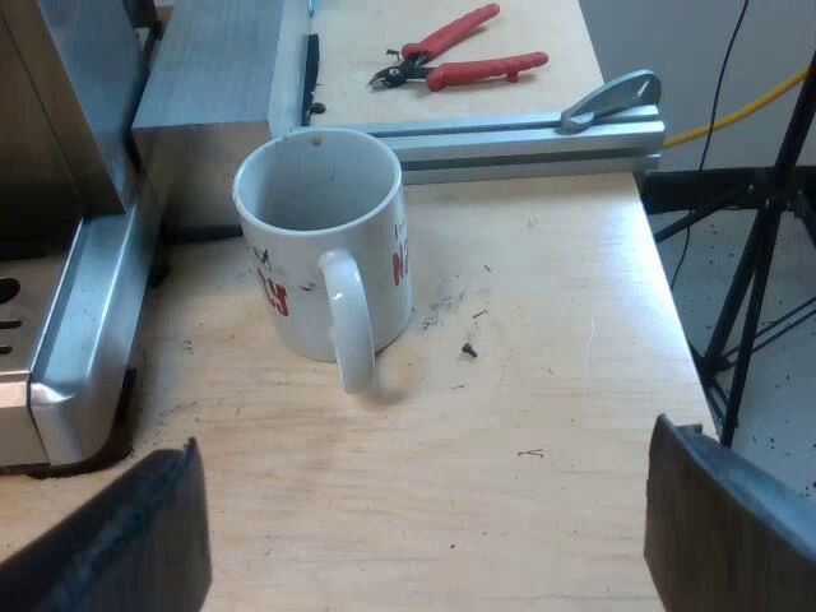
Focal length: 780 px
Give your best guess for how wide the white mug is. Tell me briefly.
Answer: About 3.0 in, judging by the image.
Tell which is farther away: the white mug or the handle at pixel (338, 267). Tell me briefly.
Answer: The white mug is more distant.
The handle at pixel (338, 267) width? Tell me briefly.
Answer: roughly 0.6 in
